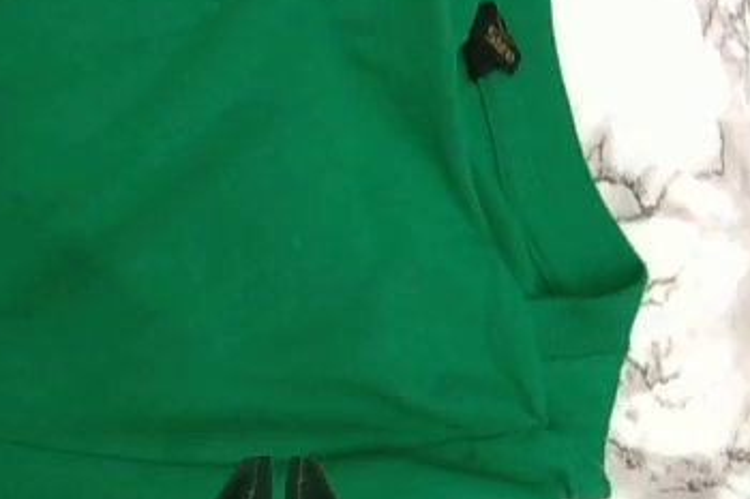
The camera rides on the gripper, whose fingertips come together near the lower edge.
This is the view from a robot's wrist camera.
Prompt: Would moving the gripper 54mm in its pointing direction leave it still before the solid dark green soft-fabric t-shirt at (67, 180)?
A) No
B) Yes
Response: B

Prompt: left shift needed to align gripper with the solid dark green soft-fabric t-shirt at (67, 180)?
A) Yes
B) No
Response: A

